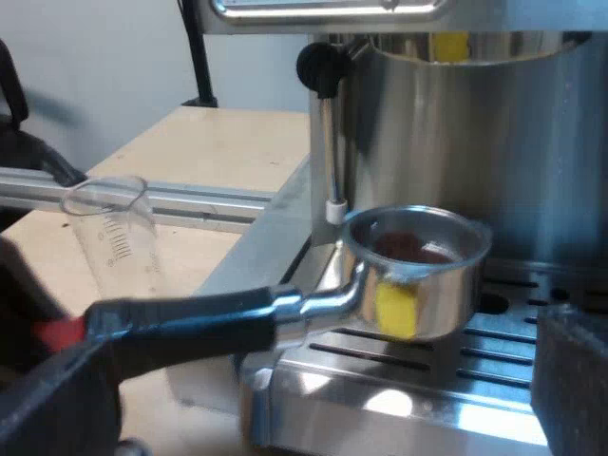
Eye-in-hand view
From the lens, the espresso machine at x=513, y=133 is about 12.9 in away.
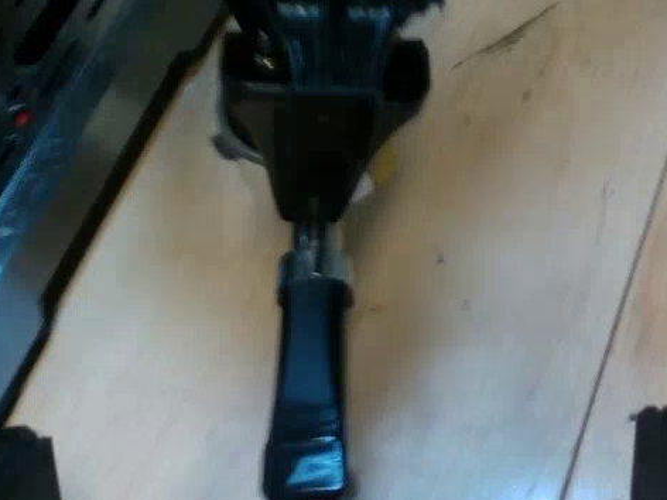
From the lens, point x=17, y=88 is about 16.8 in away.
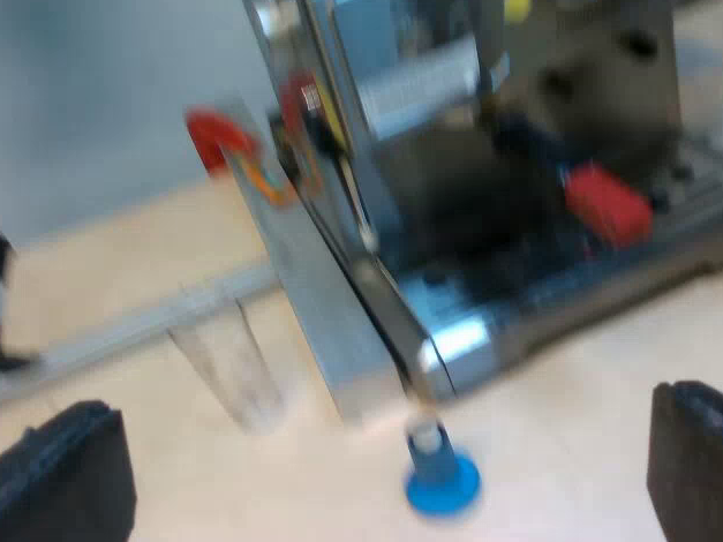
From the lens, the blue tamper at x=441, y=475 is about 16.8 in away.
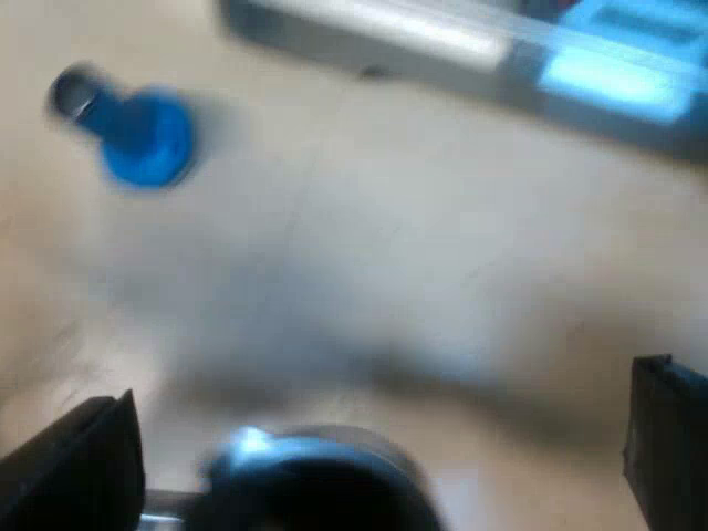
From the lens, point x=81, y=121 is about 11.3 in away.
